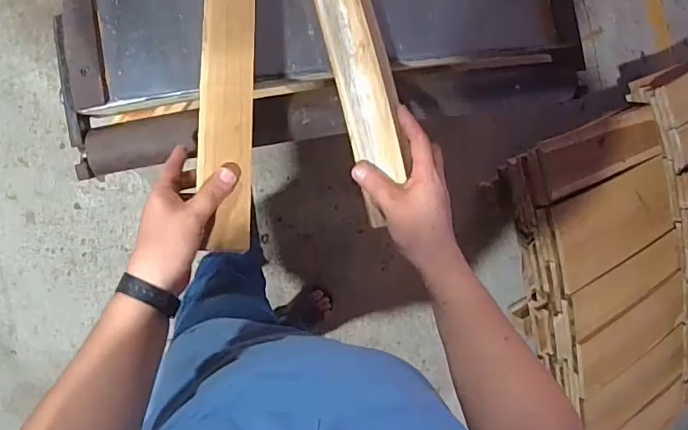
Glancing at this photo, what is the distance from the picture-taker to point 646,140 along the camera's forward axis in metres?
1.348

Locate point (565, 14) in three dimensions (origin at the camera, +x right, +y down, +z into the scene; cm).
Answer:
(34.0, -28.8, 67.6)

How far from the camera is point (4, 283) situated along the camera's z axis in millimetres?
1242

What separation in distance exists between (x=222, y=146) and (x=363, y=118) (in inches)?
5.87

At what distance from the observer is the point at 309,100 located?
603 mm

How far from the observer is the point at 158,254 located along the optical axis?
0.410 meters

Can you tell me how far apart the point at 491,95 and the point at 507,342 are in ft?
1.122

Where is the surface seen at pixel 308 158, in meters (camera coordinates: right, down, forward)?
(-0.097, -0.155, 1.418)

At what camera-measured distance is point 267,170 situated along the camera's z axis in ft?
4.535

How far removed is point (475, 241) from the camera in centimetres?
166.8

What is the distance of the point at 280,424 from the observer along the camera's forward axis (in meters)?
0.315

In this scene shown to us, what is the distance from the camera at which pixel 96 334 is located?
37.9 cm

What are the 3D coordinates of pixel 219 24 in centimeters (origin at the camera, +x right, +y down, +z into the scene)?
(-11.9, -18.7, 47.0)

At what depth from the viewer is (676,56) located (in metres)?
1.833
